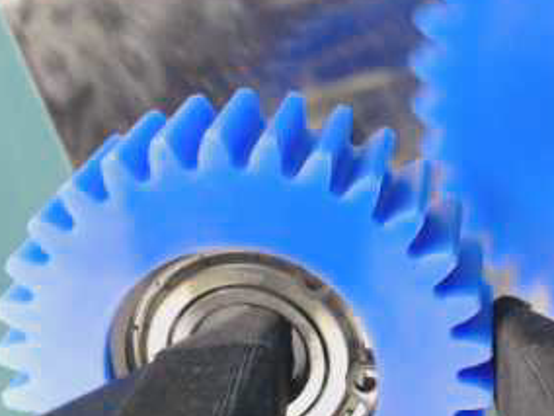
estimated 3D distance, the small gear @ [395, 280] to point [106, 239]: 39 millimetres.
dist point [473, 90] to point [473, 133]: 6 millimetres.
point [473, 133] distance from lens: 188 millimetres.
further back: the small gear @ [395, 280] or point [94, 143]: Point [94, 143].
